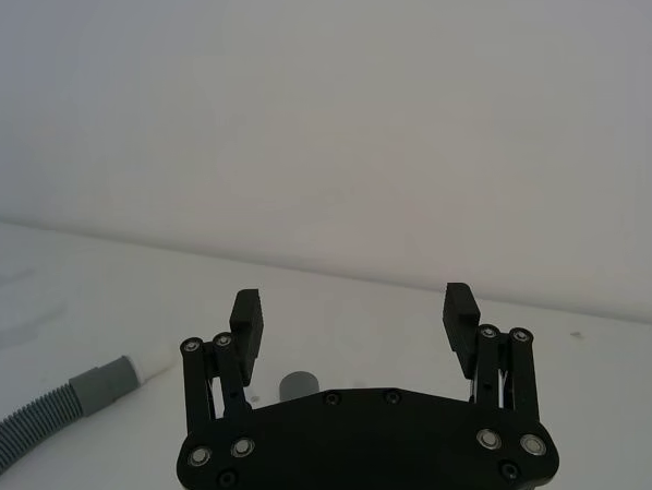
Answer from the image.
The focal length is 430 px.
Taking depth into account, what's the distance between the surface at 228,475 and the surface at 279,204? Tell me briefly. They're about 45.9 cm apart.
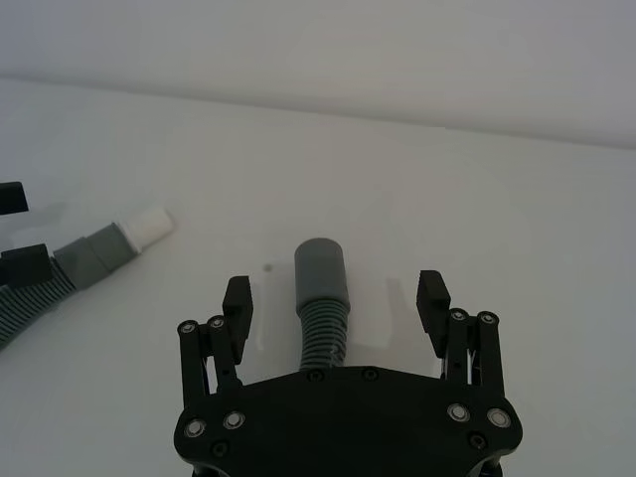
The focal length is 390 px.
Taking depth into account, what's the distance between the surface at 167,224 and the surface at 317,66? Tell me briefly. They're about 23.5 cm apart.
